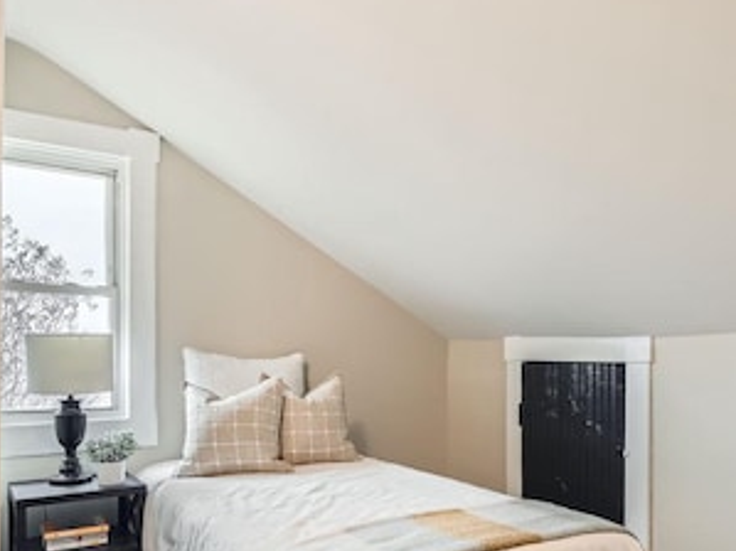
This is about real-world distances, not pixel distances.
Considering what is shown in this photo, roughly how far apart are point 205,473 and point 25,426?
819 millimetres

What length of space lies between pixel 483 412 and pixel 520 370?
1.33 ft

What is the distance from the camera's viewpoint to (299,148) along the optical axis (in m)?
2.95

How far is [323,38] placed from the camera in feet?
7.45

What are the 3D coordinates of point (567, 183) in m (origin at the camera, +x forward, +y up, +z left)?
(2.30, 0.30, -0.68)

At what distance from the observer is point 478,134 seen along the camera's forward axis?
90.5 inches

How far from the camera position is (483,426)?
3.75m

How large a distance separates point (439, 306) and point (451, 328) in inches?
11.1

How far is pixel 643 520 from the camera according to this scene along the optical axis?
2758 millimetres

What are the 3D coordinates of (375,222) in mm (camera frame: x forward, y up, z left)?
(3205, 227, -46)

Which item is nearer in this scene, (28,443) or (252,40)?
(252,40)

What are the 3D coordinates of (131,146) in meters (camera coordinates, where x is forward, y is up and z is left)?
(3.35, 0.58, 1.09)

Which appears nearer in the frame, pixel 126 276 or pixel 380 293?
pixel 126 276

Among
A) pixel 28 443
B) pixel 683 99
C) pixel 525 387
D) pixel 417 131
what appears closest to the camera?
pixel 683 99

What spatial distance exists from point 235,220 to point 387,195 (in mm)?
1012

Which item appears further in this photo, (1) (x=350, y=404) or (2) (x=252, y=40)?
(1) (x=350, y=404)

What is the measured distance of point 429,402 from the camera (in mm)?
4024

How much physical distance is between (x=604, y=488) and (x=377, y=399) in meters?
1.39

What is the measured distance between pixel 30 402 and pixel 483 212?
2.14m

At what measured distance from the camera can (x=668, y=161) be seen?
1.99m

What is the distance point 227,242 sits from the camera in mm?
3555

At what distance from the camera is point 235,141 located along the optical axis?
3.15 meters

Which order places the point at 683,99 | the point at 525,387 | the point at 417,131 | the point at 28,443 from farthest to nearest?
the point at 525,387
the point at 28,443
the point at 417,131
the point at 683,99
